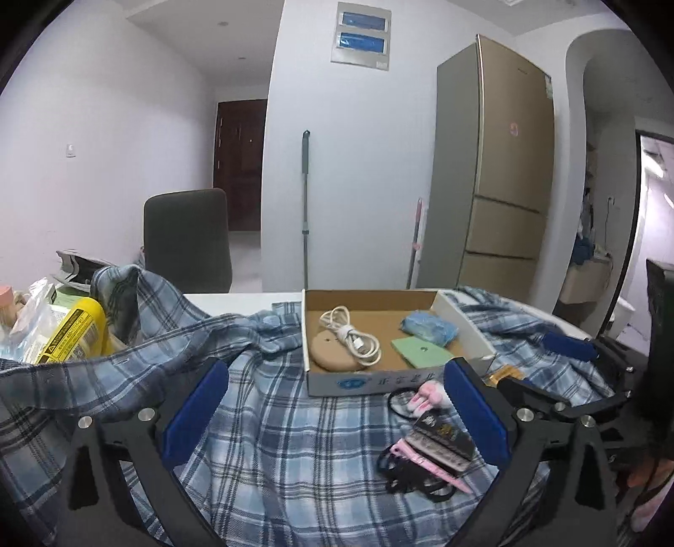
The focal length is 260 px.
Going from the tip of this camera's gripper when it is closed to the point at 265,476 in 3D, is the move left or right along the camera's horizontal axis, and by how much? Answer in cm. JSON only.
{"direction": "left", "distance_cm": 5.7}

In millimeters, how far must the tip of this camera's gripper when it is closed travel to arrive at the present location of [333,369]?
180

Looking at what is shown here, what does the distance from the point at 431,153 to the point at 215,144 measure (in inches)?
136.97

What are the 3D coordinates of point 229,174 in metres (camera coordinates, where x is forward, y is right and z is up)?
(3.543, -1.676, 1.712)

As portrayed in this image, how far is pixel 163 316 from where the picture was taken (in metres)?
0.24

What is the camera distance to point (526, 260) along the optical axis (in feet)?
3.56

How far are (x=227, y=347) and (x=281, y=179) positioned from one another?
1215 millimetres

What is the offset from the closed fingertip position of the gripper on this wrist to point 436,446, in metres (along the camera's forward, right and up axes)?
(0.045, 0.084, -0.103)

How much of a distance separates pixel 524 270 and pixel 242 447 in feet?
4.71

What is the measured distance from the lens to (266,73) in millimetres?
2602

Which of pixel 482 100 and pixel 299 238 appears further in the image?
pixel 299 238

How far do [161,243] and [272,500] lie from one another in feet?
3.23

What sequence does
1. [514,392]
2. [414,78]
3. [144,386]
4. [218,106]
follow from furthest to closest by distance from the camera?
[218,106]
[414,78]
[144,386]
[514,392]

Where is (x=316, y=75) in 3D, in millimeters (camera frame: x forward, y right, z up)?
(1071, -112, 1138)

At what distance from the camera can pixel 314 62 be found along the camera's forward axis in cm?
103.5

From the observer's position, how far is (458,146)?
102.8 centimetres

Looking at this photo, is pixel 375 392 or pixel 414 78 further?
pixel 414 78

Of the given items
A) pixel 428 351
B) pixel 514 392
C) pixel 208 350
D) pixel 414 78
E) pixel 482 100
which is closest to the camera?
pixel 514 392

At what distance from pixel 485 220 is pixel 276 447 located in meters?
1.14

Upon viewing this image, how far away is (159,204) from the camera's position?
753 mm

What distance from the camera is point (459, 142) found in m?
1.01

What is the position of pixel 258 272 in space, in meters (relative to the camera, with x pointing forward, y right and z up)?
(2.644, -0.824, 0.126)

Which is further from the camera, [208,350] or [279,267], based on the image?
[279,267]

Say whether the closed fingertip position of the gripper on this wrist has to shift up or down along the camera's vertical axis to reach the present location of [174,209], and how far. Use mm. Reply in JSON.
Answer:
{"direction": "up", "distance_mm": 312}

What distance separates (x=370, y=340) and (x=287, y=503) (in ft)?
0.67

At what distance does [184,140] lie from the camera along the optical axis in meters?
2.35

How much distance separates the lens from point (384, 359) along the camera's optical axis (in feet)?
1.09
